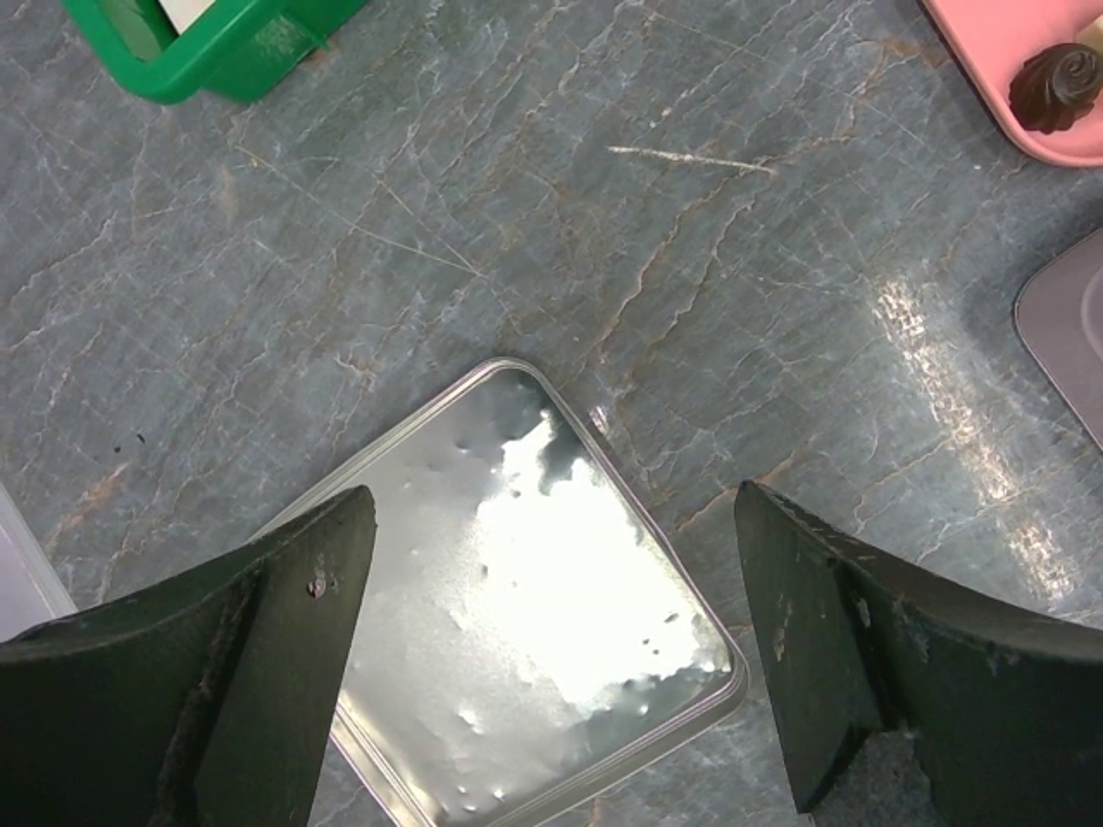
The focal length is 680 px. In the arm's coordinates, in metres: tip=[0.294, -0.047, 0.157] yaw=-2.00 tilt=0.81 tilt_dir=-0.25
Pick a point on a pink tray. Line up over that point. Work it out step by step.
Pink tray: pixel (993, 35)
Going straight down, the gripper lands at: (619, 431)
Gap right in the picture: about 0.140 m
Gap up in the picture: about 0.151 m
Picture right, in the arm's axes = (cos(yaw), sin(yaw)) = (cos(-2.00), sin(-2.00)) = (-0.416, -0.909)
Picture up, in the arm's axes = (-sin(yaw), cos(yaw)) = (0.909, -0.416)
Move = gap right * picture right + gap up * picture up = 0.140 * (-0.416, -0.909) + 0.151 * (0.909, -0.416) = (0.079, -0.190) m
Target = tip + move = (0.294, -0.047) + (0.079, -0.190) = (0.373, -0.237) m
Length of the move = sqrt(0.079^2 + (-0.190)^2) = 0.206 m
Lined up to begin with (within 0.02 m)? 0.206 >= 0.02, so no
